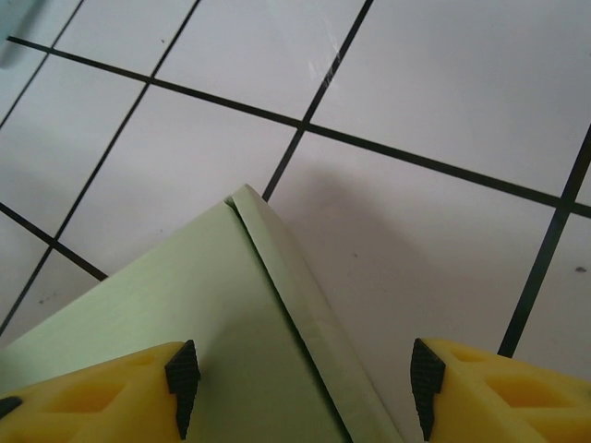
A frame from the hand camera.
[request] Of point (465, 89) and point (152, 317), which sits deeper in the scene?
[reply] It's point (465, 89).
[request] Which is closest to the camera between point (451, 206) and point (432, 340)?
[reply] Point (432, 340) sits closer.
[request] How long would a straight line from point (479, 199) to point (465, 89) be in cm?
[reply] About 4.5cm apart.
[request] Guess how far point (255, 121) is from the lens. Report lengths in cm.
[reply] Close to 16.6cm.
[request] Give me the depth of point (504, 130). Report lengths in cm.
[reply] It's about 12.9cm away.
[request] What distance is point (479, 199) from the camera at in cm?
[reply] Somewhere near 12.5cm.
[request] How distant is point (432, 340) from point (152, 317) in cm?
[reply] They're about 7.6cm apart.
